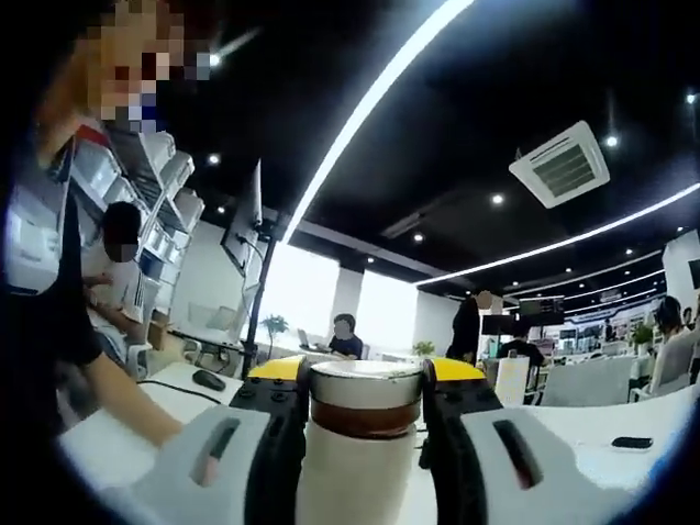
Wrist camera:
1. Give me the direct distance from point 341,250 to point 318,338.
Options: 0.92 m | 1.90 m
1.90 m
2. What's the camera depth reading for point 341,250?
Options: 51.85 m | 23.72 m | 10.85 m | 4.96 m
4.96 m
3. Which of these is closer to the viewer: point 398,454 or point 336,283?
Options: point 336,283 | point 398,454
point 398,454
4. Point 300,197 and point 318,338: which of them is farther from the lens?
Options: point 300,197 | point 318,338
point 318,338
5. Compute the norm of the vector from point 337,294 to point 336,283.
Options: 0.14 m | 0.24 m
0.24 m
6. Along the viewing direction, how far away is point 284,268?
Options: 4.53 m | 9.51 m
4.53 m
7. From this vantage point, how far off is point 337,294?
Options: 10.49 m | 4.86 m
4.86 m
